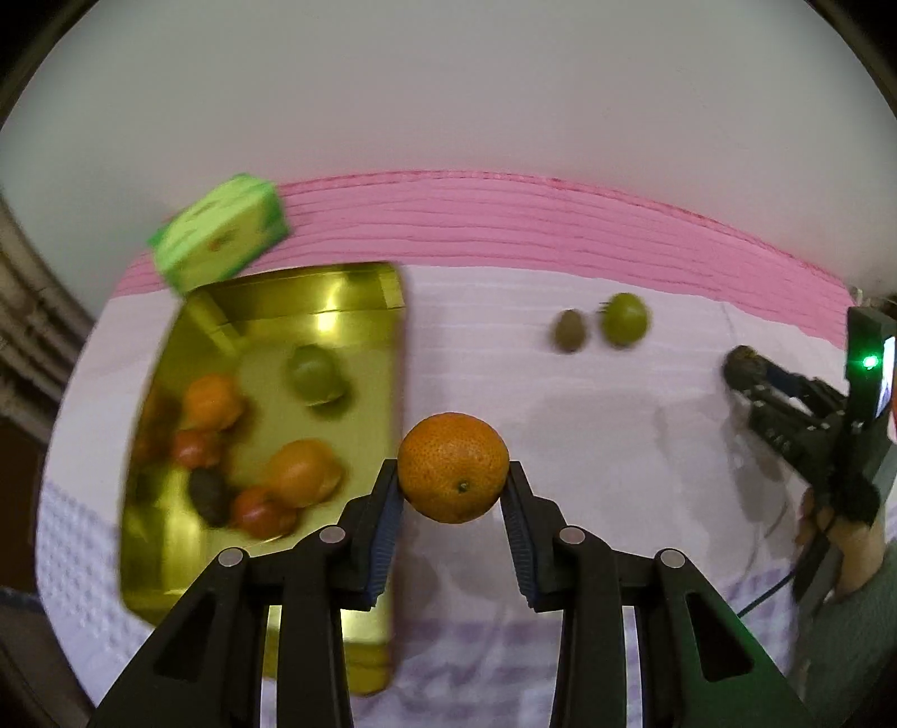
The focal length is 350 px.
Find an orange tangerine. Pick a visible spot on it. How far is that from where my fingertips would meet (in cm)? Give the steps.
Where the fingertips would meet: at (449, 469), depth ~ 13.1 cm
Orange tangerine: at (453, 465), depth ~ 10.0 cm
Ahead = object depth - fingertip depth = 10.0 - 13.1 = -3.1 cm
Right of the fingertips ~ 0.1 cm
Down from the fingertips ~ -0.9 cm
Total distance = sqrt(ahead**2 + right**2 + down**2) = sqrt((-3.1)**2 + 0.1**2 + (-0.9)**2) = 3.2 cm
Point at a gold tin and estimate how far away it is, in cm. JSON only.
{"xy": [359, 348], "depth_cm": 22.8}
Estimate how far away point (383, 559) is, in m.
0.078
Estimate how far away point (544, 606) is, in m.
0.063
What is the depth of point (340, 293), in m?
0.225
